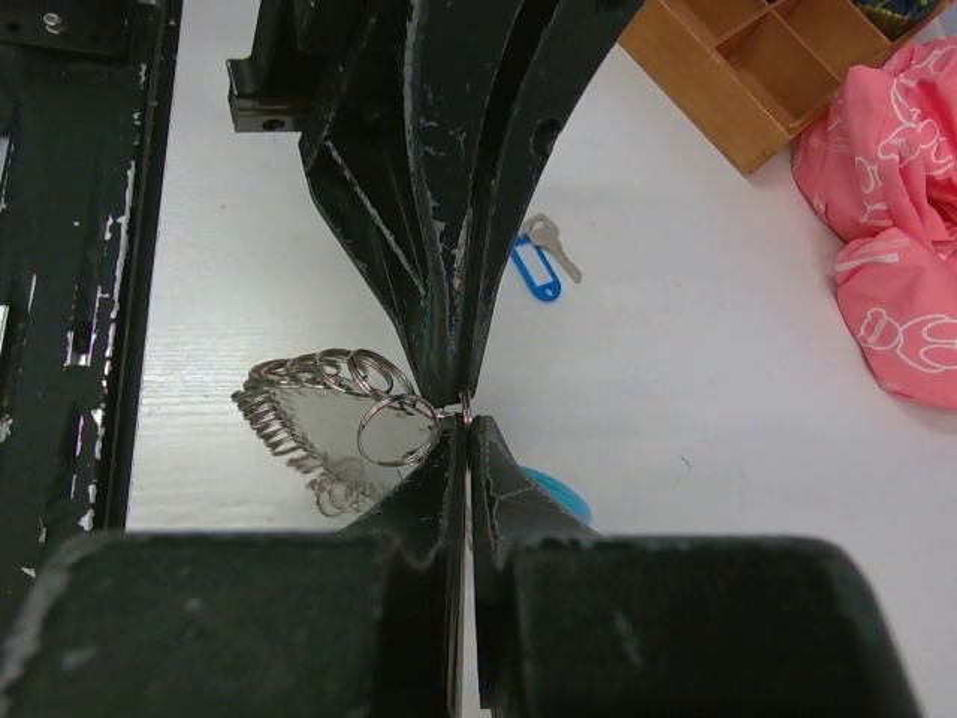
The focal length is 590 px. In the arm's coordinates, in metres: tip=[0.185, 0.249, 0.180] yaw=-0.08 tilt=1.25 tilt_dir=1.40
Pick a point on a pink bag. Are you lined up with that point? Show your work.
Pink bag: pixel (875, 171)
Spot straight below the gripper: (386, 502)
Gap right in the picture ~ 0.301 m
Gap up in the picture ~ 0.213 m
Picture right, in the arm's axes = (cos(yaw), sin(yaw)) = (cos(-0.08), sin(-0.08)) = (0.997, -0.080)
Picture up, in the arm's axes = (-sin(yaw), cos(yaw)) = (0.080, 0.997)
Move = gap right * picture right + gap up * picture up = 0.301 * (0.997, -0.080) + 0.213 * (0.080, 0.997) = (0.317, 0.188) m
Goal = tip + move = (0.185, 0.249) + (0.317, 0.188) = (0.502, 0.437) m
Length of the move = sqrt(0.317**2 + 0.188**2) = 0.369 m
Lined up (within 0.02 m)? 0.369 >= 0.02, so no
